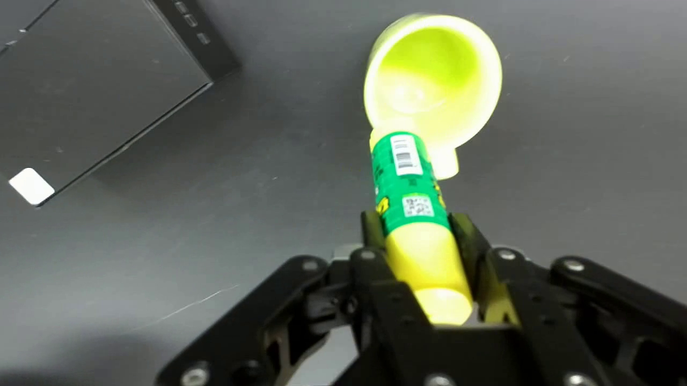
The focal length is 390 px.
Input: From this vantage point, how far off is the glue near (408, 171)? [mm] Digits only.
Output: 178
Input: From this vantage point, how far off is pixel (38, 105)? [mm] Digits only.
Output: 301
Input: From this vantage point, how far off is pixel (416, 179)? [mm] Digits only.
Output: 174
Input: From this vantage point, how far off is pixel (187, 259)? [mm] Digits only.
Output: 452
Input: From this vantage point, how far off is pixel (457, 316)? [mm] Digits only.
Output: 138
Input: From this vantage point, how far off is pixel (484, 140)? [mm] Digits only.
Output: 367
